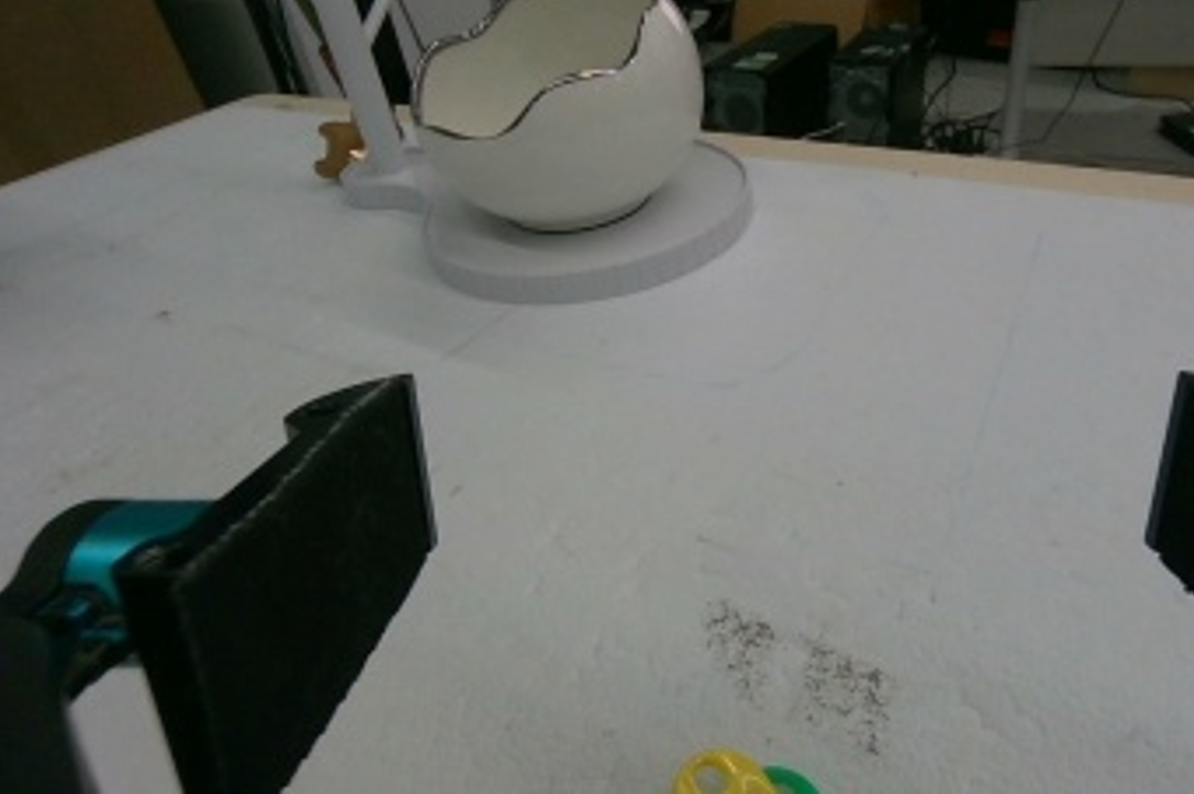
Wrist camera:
### Verify: width of the white eggshell-shaped bowl > 10 inches? (Y/N)
N

### What's the depth to the white eggshell-shaped bowl? Use inches. Just the number.
11.6

